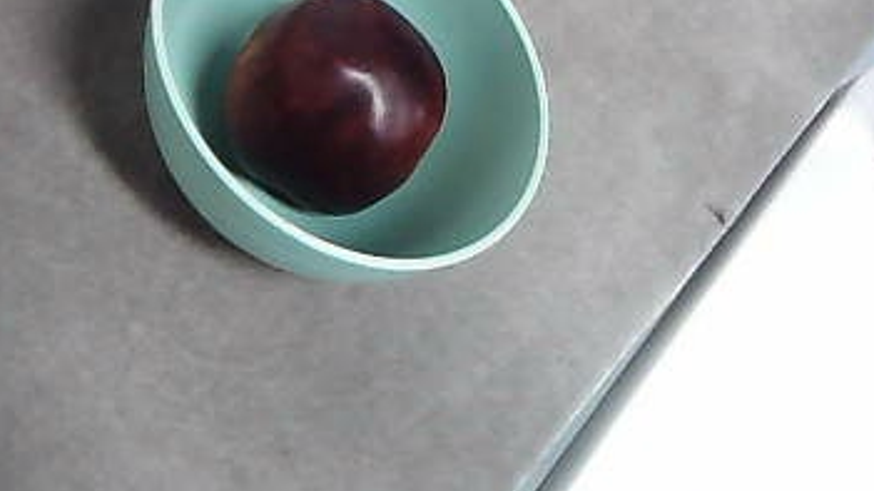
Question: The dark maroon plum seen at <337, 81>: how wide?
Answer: It's about 5.7 centimetres across.

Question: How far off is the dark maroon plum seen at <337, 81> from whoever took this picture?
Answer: 29.8 centimetres, roughly.

